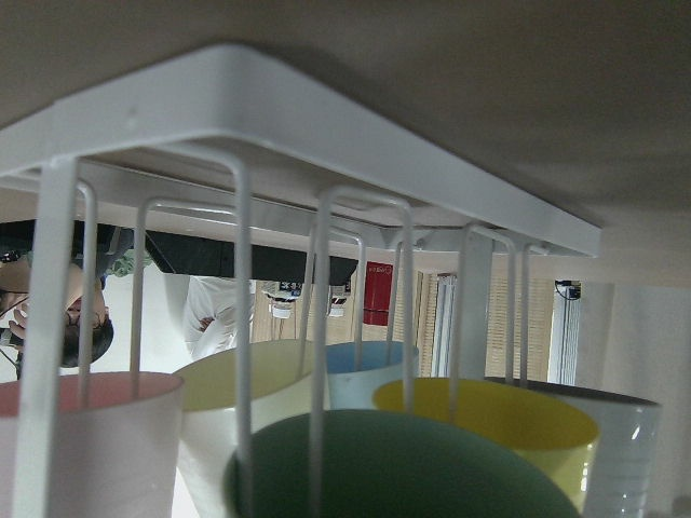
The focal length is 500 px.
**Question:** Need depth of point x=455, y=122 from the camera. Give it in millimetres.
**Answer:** 107 mm

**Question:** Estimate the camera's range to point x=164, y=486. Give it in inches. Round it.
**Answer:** 6 in

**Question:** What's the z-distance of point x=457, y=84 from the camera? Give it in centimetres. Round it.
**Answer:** 9 cm

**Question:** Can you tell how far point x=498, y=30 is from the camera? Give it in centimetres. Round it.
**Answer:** 7 cm

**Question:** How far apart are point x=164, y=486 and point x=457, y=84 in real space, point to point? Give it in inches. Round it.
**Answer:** 6 in

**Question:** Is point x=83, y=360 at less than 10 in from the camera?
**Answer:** Yes

